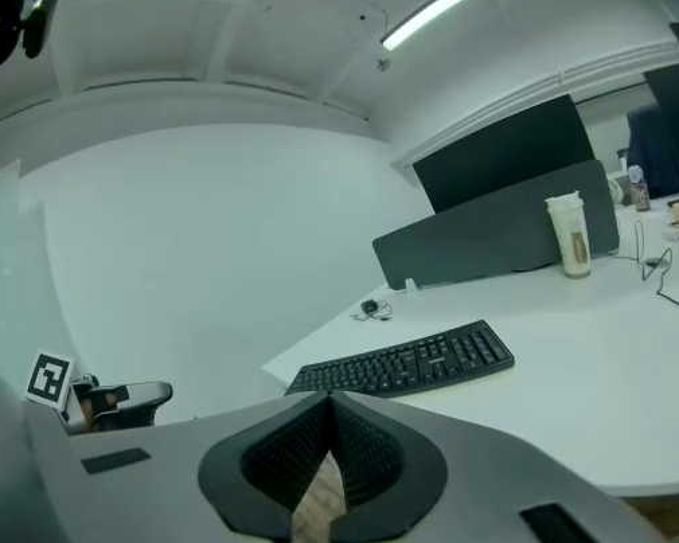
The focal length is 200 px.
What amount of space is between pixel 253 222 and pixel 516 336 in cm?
162.4

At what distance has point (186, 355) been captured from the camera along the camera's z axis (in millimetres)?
997

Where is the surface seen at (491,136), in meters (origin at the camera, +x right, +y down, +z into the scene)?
(0.493, -0.453, 0.522)

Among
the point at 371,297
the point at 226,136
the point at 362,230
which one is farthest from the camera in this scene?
the point at 362,230

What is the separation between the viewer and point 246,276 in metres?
1.36

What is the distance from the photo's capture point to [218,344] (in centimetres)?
113.7

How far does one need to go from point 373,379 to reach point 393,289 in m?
0.56

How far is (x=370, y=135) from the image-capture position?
337.4cm

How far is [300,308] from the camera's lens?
156.4cm

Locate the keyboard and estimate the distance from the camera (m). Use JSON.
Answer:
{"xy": [404, 360], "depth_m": 0.368}

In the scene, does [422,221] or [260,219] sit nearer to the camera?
[422,221]

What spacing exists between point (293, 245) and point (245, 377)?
42.03 inches

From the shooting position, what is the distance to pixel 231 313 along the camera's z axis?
1.24m

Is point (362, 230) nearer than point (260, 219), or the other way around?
point (260, 219)

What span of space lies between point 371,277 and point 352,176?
49.77 inches

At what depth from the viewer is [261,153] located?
1674 mm

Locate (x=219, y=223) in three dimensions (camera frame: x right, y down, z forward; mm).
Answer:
(-848, -353, 1325)

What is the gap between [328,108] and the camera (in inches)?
111.05
